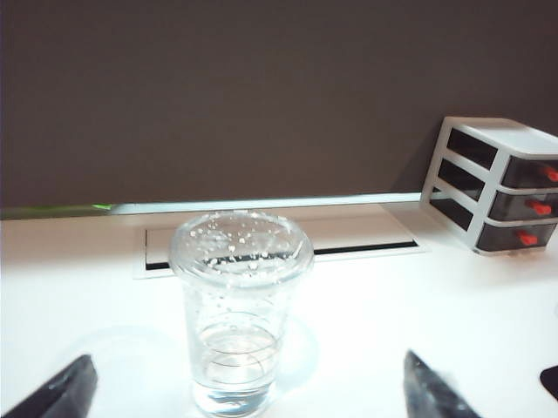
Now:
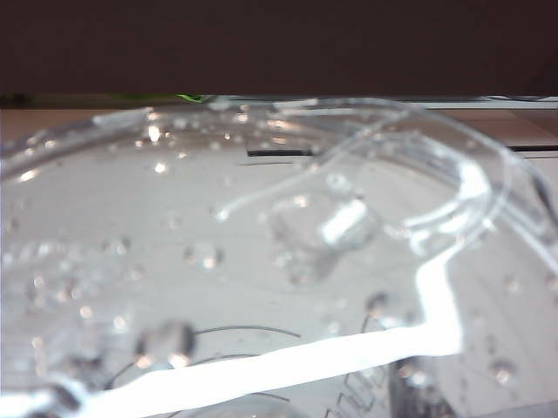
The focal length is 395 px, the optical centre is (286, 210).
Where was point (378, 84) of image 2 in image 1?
[271, 188]
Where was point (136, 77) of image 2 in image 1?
[48, 190]
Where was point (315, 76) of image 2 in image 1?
[215, 183]
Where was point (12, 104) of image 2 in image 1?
out of view
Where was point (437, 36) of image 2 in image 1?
[315, 151]
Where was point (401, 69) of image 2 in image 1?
[289, 176]
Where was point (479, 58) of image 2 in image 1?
[351, 166]
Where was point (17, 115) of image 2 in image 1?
out of view
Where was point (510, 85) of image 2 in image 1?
[379, 185]
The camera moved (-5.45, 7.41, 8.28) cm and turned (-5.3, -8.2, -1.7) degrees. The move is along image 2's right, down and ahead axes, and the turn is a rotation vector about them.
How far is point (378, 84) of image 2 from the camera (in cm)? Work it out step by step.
Match in image 1: (271, 188)
Lens distortion: small
Without the rotation = (271, 188) rotated by (5.3, 8.2, 1.7) degrees = (329, 151)
Shift in y = 151 - 84 = 67 px
Pixels from centre = 151 - 210 = -59 px
Depth = (focal length * move down - pixels from centre * move ahead) / shift = (395 * 7.41 - (-59) * 8.28) / 67 = (2926.95 - (-488.52)) / 67 = 3415.47 / 67 = 51.0 cm
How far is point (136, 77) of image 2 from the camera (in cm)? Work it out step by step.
Match in image 1: (48, 190)
Lens distortion: small
Without the rotation = (48, 190) rotated by (5.3, 8.2, 1.7) degrees = (119, 150)
Shift in y = 150 - 77 = 73 px
Pixels from centre = 150 - 210 = -60 px
Depth = (focal length * move down - pixels from centre * move ahead) / shift = (395 * 7.41 - (-60) * 8.28) / 73 = (2926.95 - (-496.8)) / 73 = 3423.75 / 73 = 46.9 cm
